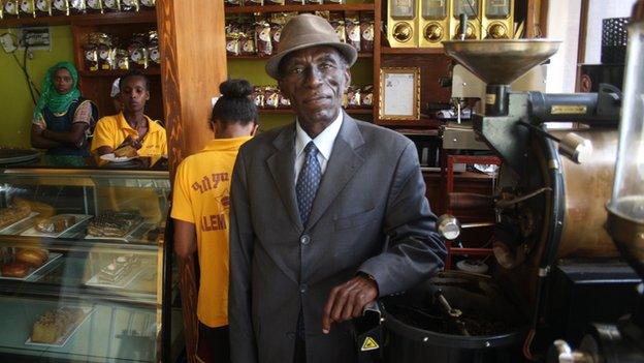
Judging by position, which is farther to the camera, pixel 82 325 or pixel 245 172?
pixel 82 325

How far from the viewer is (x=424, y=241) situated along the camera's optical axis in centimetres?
117

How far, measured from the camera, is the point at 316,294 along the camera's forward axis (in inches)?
49.0

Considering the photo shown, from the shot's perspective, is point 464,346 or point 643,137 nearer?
point 643,137

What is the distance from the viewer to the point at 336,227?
123cm

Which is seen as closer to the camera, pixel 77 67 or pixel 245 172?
pixel 245 172

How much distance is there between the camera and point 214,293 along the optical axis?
1833mm

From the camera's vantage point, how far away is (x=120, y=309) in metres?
2.15

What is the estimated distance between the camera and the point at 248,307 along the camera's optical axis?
54.9 inches

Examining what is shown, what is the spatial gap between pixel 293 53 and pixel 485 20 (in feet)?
8.78

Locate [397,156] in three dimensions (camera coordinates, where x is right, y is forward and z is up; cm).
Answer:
(18, 124, 6)

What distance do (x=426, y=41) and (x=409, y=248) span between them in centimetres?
278

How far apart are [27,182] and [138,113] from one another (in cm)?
85

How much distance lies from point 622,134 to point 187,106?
1.50m

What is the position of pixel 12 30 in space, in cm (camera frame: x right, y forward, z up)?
(-263, 434, 128)

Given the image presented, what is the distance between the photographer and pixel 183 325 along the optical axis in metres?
2.20

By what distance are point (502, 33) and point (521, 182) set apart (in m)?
2.72

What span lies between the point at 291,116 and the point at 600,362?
357cm

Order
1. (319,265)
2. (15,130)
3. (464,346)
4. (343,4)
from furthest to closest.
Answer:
(15,130), (343,4), (319,265), (464,346)

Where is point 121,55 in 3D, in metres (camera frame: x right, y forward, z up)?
(-1.56, 3.96, 0.98)

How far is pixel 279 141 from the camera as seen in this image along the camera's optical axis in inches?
53.2

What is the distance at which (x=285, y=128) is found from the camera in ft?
4.56

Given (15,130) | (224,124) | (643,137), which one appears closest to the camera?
(643,137)
